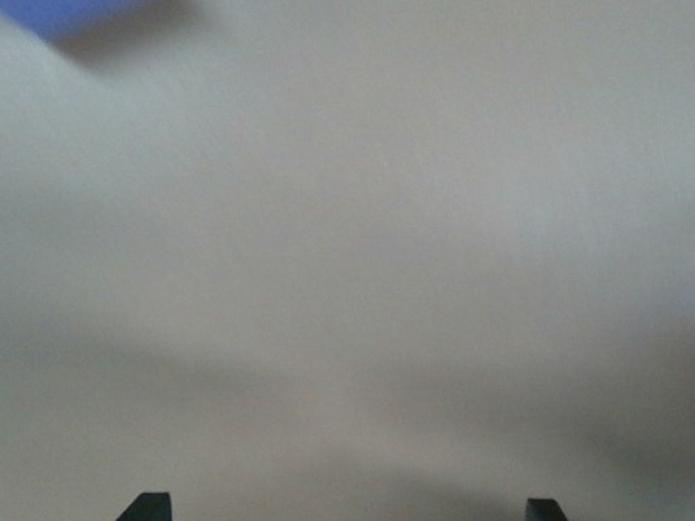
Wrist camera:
I want to know how far pixel [623, 500] is from the camera. Measure in cm.
30.7 cm
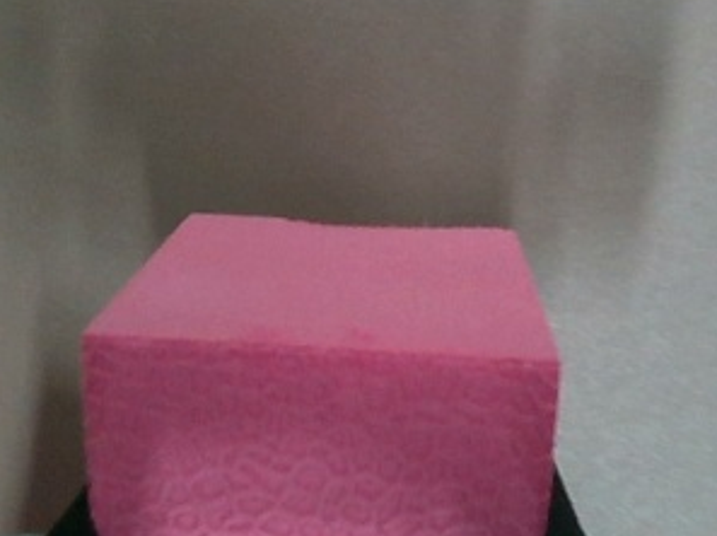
I want to know how far pixel [368, 414] is from the camera. Measure in cm.
11.8 cm
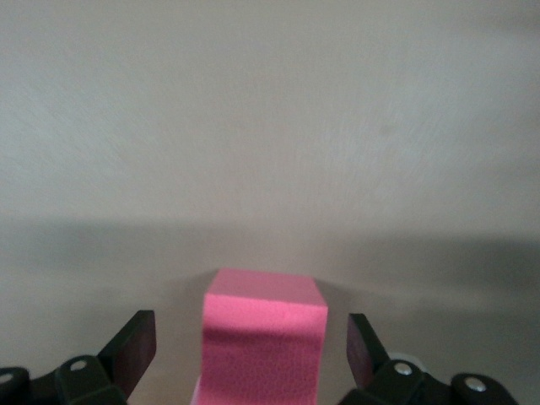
I want to know how far pixel [20, 308] is from the camera. Measure in cm.
21.6 cm
